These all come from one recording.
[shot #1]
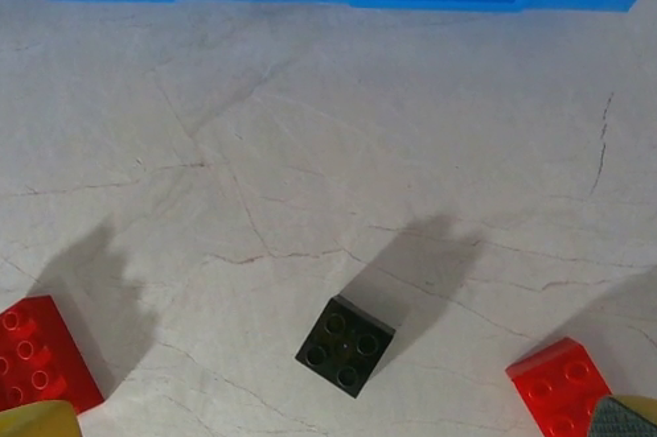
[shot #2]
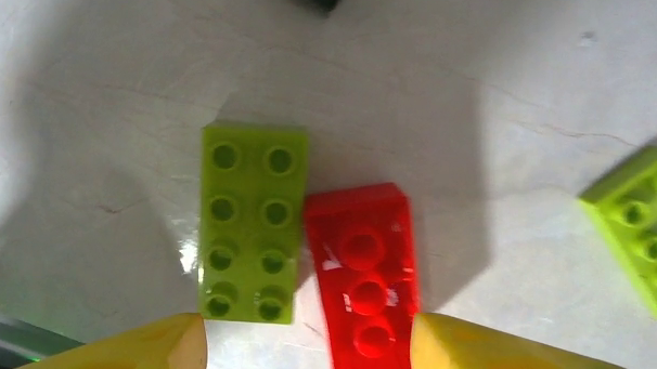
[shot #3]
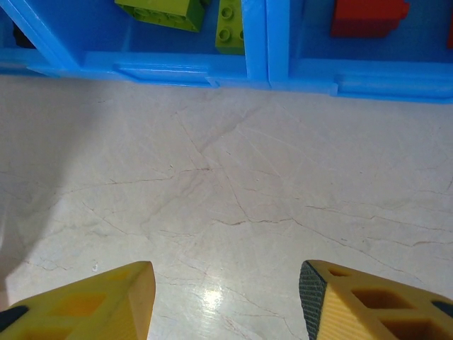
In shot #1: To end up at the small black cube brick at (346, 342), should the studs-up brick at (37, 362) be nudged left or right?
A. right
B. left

A.

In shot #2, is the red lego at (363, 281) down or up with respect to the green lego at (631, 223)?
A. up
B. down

B.

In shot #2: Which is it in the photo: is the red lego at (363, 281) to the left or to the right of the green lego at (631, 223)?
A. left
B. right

A.

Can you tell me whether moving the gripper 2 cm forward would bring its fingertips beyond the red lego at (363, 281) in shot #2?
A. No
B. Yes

A.

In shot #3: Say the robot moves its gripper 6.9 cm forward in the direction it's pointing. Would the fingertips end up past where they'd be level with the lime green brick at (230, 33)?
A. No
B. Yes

A.

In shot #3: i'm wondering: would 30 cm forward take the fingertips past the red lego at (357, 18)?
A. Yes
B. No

A.

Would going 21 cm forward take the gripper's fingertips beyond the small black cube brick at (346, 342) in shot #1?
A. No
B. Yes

B.

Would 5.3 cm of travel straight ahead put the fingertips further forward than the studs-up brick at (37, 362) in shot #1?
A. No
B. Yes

A.

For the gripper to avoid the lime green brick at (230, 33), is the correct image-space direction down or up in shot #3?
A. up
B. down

B.

